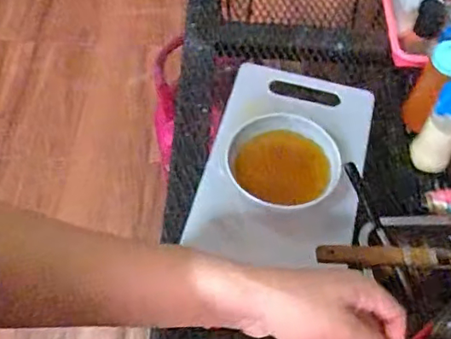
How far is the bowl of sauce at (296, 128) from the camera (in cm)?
84.7
